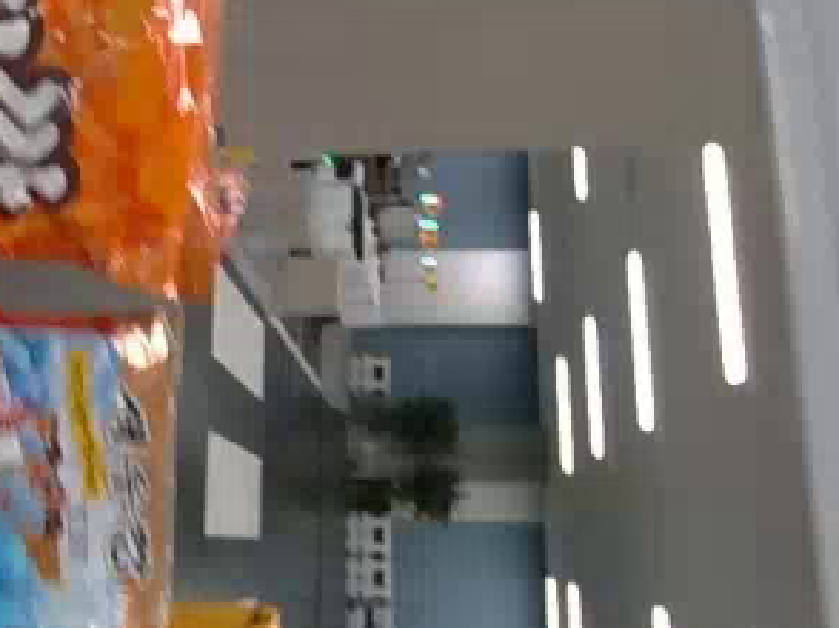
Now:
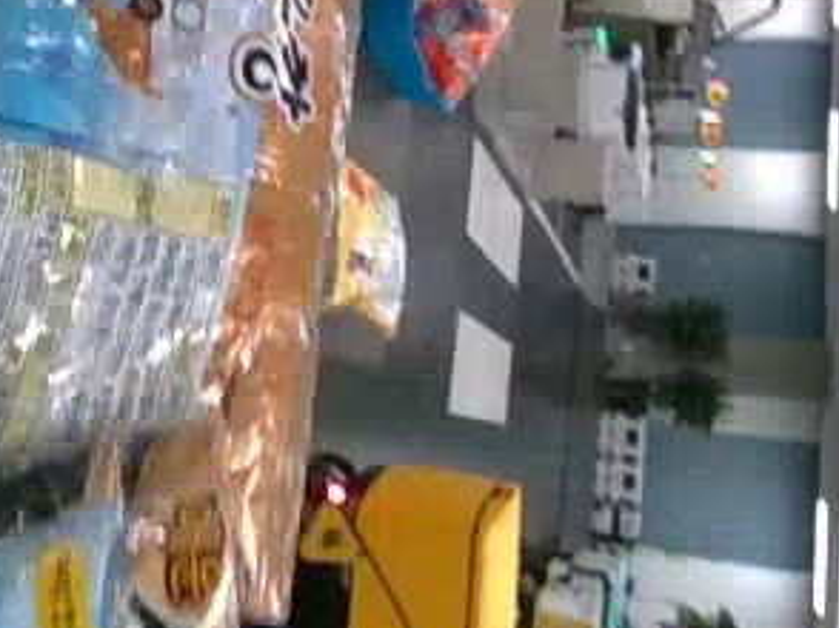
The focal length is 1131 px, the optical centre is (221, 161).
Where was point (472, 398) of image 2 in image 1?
[227, 516]
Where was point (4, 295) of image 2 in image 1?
out of view
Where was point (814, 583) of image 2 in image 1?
out of view
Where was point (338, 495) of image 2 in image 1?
out of view
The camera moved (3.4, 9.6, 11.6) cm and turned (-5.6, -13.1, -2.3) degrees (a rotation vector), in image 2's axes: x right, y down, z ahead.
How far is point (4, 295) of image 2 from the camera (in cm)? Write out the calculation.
In image 1: out of view, so can't triangulate
Depth by eye ~ 17.2 cm
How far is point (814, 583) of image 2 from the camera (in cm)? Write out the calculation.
In image 1: out of view, so can't triangulate
Depth by eye ~ 801.6 cm
